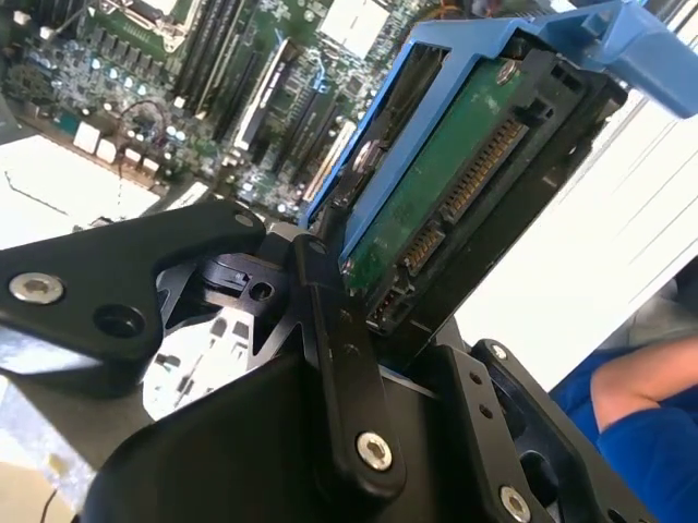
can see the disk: Yes.
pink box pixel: Not found.
